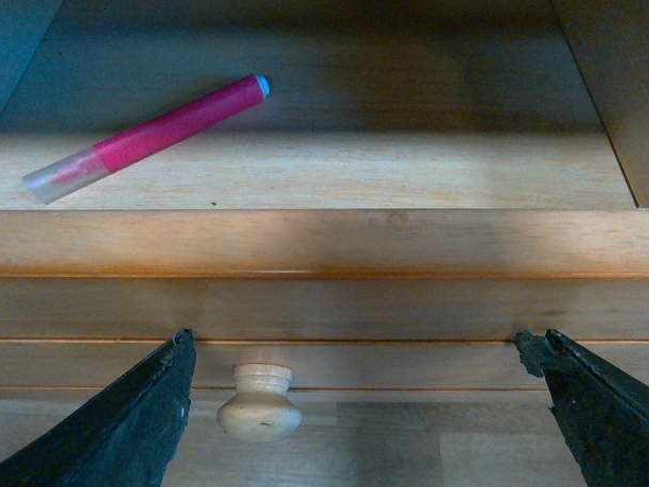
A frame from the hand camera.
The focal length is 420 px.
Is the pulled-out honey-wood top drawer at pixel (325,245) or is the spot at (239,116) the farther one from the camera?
It would be the spot at (239,116).
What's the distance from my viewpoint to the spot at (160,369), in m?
It's 0.080 m away.
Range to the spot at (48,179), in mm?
It's about 182 mm away.
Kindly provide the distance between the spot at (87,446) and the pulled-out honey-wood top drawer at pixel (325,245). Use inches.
Around 1.9 in, point to point.
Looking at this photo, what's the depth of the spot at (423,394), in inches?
Looks like 5.7 in.
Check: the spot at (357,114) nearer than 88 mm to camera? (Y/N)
N
